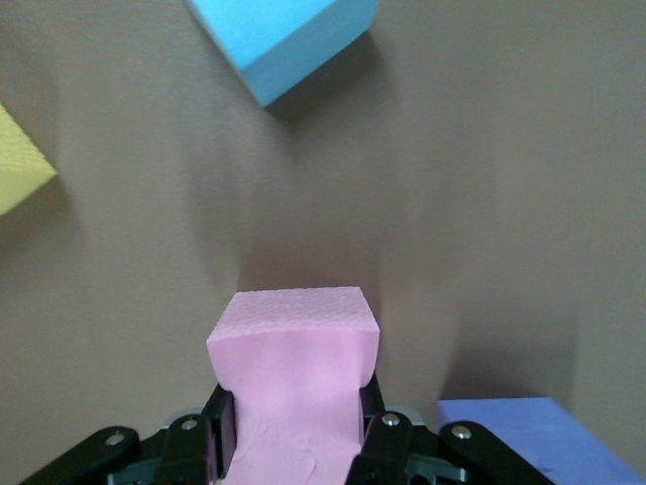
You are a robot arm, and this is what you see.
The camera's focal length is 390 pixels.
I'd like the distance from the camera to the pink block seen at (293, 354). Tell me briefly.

It's about 13.2 centimetres away.

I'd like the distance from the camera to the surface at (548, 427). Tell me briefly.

It's about 17.6 centimetres away.

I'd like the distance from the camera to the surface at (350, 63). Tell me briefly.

It's about 17.5 centimetres away.

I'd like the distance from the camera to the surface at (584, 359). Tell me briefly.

It's about 20.0 centimetres away.

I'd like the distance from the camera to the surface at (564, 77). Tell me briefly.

It's about 17.9 centimetres away.

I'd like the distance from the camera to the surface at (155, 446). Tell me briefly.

It's about 11.2 centimetres away.

